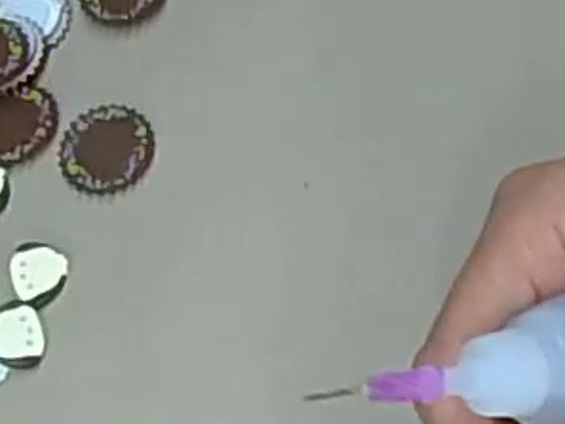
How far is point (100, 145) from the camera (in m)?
0.32
